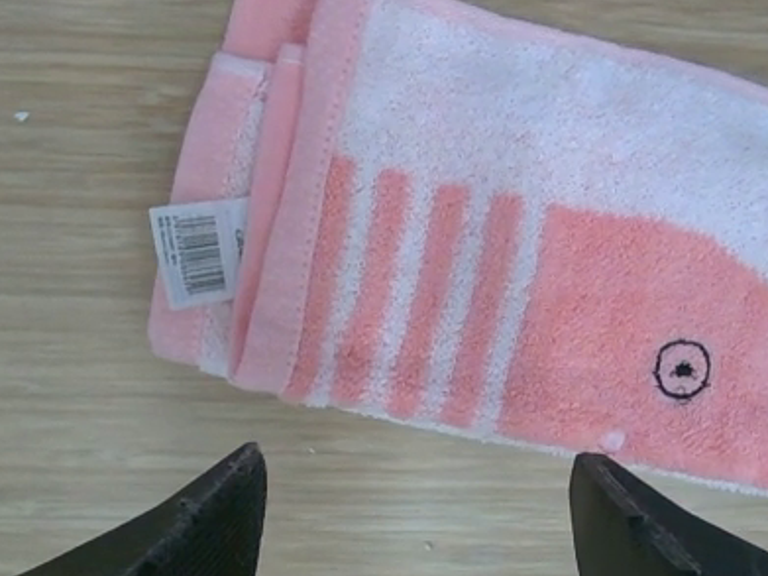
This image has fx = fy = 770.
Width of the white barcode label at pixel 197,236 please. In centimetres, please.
2.5cm
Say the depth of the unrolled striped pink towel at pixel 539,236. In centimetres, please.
24.2cm
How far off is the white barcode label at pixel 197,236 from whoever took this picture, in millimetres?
239mm
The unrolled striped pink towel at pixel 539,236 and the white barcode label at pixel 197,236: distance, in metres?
0.106m
